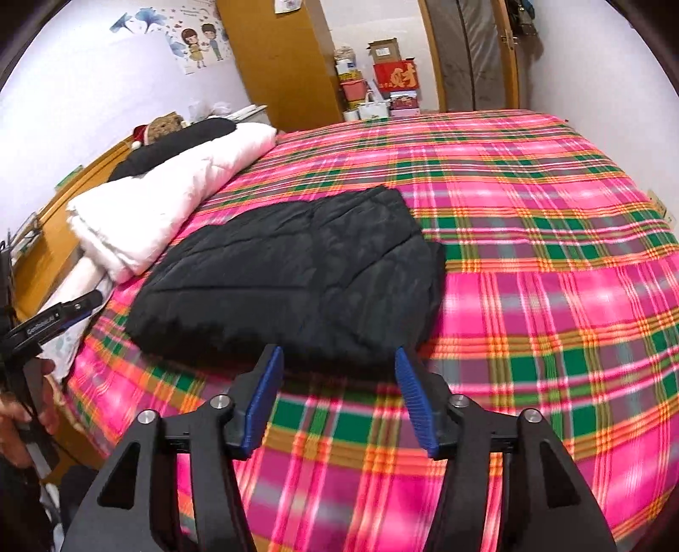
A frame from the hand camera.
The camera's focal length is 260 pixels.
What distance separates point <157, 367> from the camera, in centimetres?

I'd say 37 cm.

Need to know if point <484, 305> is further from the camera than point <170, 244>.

No.

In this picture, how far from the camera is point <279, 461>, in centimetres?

23 cm, roughly.

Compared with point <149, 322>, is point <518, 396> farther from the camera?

No.

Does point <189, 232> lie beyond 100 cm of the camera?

No.

